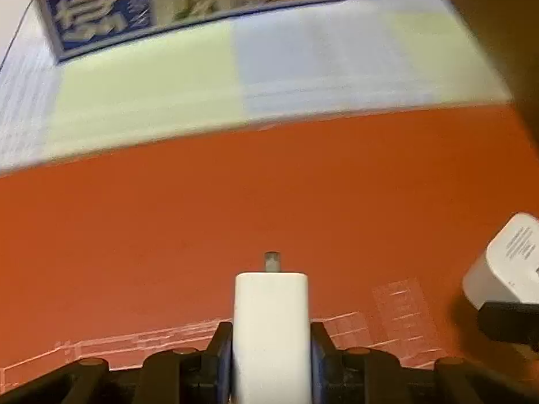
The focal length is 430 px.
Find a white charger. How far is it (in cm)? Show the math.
Location: (271, 341)
Endpoints: (232, 339), (310, 339)
Size in pixels = 310 - 232 = 78 px
Actual size ~ 2.4 cm
Depth = focal length * actual size / size in pixels = 430 * 2.4 / 78 = 13.2 cm
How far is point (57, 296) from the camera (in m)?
0.22
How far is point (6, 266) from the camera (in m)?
0.22
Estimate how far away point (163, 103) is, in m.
0.29
